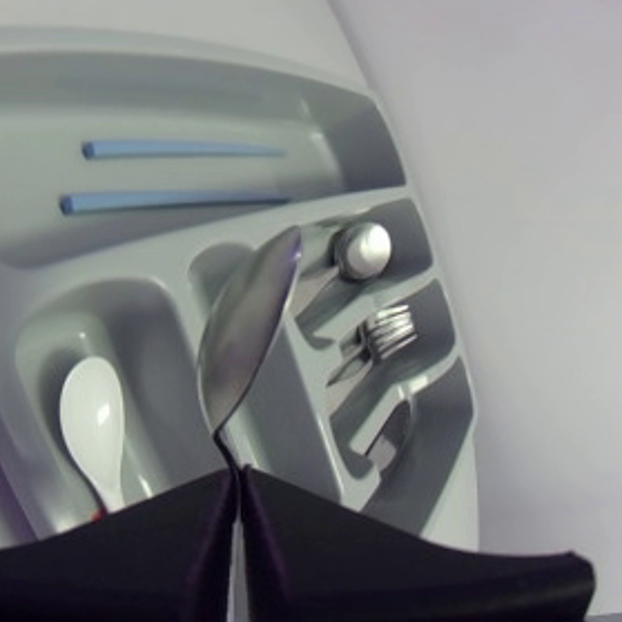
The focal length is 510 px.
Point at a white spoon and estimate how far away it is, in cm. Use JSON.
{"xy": [94, 426], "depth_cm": 17.1}
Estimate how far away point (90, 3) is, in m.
0.208
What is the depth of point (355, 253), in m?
0.349
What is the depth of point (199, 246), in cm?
17.2
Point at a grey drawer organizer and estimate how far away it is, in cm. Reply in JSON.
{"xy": [130, 94], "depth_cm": 19.6}
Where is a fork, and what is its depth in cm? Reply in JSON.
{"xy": [382, 335], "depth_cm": 36.5}
